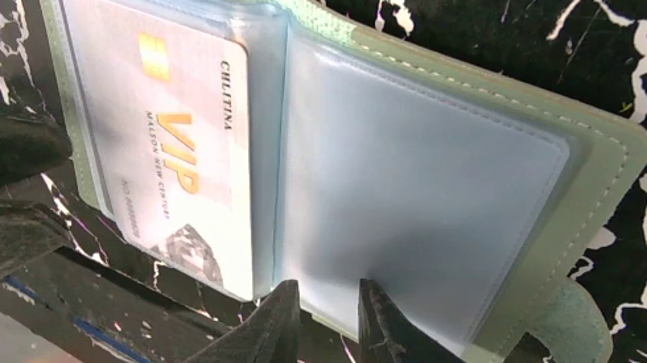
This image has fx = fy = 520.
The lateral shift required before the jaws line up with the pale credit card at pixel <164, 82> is 1.6 in left.
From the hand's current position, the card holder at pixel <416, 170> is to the right.
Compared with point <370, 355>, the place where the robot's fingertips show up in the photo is higher.
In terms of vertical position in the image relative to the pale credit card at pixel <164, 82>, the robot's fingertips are further down.
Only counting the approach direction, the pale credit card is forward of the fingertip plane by 1.1 in.
